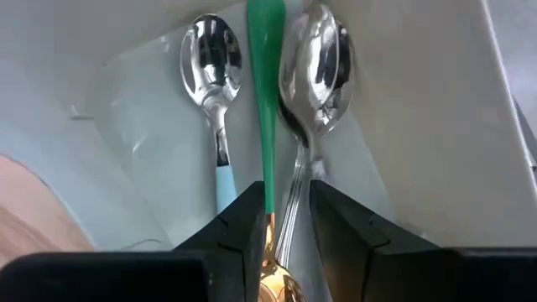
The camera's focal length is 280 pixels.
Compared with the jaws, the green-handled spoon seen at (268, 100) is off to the left.
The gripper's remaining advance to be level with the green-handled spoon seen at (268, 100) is 5 centimetres.
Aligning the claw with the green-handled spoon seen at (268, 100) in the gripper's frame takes 1 centimetre left and 3 centimetres up.
